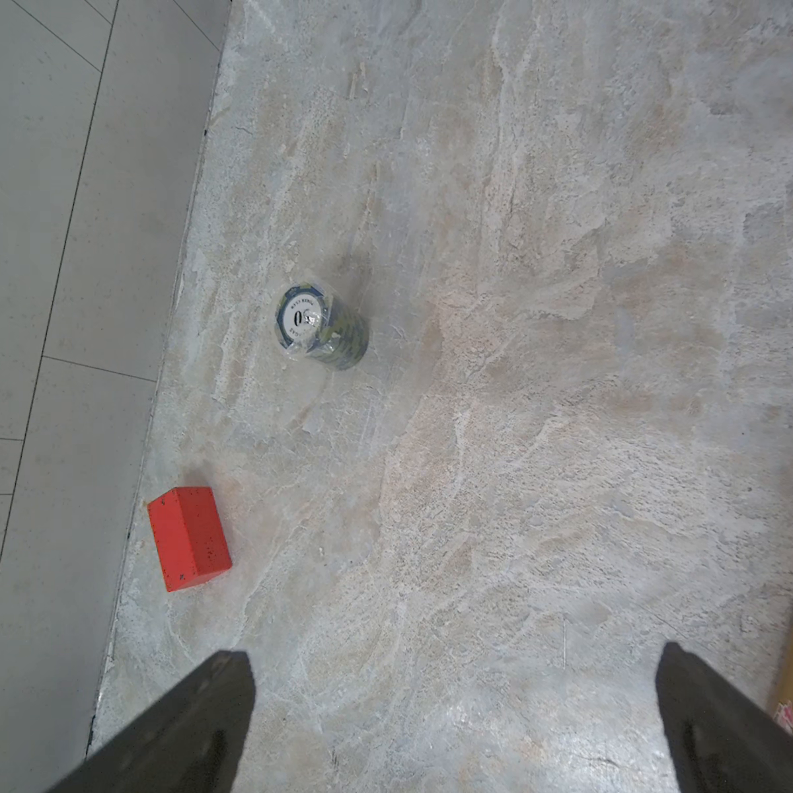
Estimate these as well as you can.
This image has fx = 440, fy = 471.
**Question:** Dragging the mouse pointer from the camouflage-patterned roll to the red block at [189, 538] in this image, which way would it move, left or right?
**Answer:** left

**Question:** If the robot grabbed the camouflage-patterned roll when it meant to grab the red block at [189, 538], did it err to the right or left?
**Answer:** right

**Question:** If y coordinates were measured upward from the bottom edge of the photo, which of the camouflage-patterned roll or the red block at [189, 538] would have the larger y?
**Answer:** the camouflage-patterned roll

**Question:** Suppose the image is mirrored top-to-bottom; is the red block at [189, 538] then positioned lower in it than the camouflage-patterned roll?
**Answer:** no

